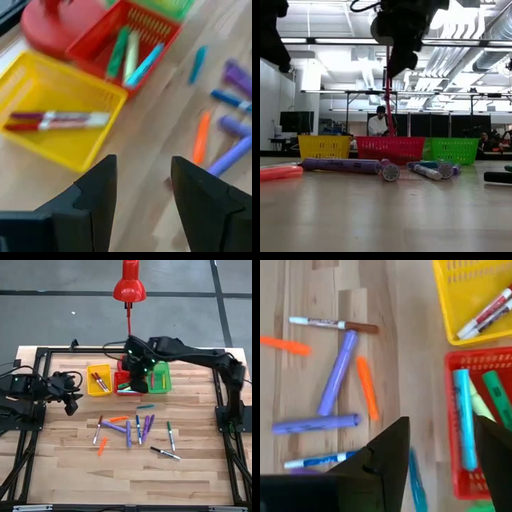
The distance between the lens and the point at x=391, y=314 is 32.4 cm.
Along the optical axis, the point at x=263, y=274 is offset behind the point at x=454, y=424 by 15.1 cm.
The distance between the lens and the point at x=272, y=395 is 35.8 cm.
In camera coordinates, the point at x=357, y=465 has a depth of 6.3 cm.
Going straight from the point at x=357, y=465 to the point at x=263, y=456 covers 33.8 cm.
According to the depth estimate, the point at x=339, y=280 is 35.4 cm from the camera.
